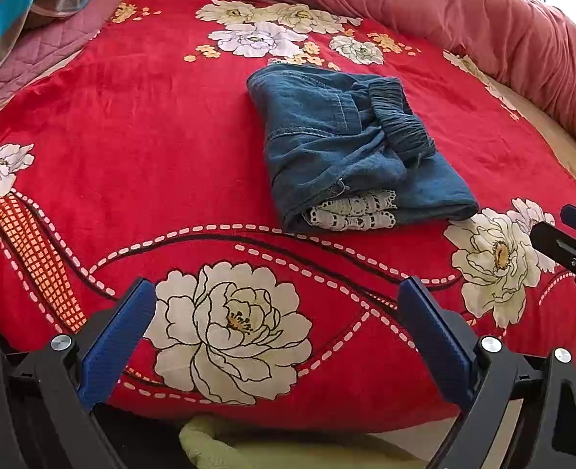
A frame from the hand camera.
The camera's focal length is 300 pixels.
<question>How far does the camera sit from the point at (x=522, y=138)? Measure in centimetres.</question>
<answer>38.2 cm.</answer>
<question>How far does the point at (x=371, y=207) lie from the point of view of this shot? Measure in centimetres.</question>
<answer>20.7 cm.</answer>
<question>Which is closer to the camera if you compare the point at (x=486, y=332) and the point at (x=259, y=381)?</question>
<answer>The point at (x=259, y=381).</answer>
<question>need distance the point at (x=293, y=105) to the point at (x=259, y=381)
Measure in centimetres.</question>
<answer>19.3 cm.</answer>
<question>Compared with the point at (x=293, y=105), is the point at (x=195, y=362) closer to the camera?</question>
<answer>Yes.</answer>
